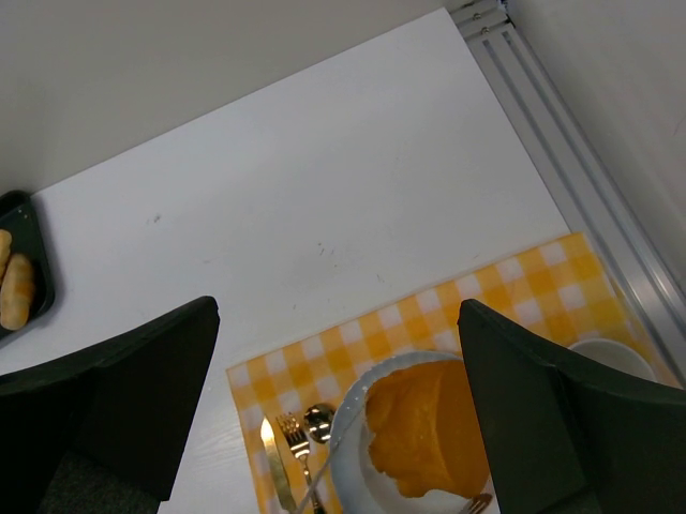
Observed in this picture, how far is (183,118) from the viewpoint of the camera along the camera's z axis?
65.9cm

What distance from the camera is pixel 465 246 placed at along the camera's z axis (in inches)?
20.35

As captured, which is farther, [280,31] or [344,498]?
[280,31]

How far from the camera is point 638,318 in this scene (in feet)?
1.471

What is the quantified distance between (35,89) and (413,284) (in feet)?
1.769

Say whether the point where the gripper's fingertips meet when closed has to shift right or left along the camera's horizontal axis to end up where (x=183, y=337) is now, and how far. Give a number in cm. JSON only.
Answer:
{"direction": "left", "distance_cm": 4.4}

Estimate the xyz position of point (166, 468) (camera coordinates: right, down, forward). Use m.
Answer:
(-0.050, 0.058, 0.113)

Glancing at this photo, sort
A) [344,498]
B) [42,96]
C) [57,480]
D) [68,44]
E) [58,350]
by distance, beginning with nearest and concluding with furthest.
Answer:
[57,480] < [344,498] < [68,44] < [42,96] < [58,350]

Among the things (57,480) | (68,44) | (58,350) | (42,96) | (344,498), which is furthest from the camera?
(58,350)

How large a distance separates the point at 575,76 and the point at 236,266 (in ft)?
1.656

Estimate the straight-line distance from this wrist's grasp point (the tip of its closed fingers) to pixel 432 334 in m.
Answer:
0.354

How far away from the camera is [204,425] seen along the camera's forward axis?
0.527 meters

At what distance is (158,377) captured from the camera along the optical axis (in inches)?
4.27

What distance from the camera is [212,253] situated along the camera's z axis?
59.6cm

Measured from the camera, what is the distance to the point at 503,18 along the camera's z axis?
23.84 inches

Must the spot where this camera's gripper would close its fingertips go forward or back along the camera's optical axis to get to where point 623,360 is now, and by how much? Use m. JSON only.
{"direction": "forward", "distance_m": 0.215}

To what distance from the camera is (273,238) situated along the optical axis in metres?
0.580

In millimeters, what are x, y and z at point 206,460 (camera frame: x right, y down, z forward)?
(-180, 256, 514)

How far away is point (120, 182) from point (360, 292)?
1.443 feet

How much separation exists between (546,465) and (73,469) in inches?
3.48

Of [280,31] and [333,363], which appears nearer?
[333,363]

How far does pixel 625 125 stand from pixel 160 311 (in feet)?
2.072

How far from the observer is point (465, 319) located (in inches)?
5.55

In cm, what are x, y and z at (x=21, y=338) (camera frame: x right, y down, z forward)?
(-50.2, 12.9, 63.1)

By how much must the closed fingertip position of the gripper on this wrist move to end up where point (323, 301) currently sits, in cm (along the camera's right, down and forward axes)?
(-3.2, 4.2, 39.0)

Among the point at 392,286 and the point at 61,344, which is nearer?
the point at 392,286

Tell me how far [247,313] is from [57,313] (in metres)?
0.315
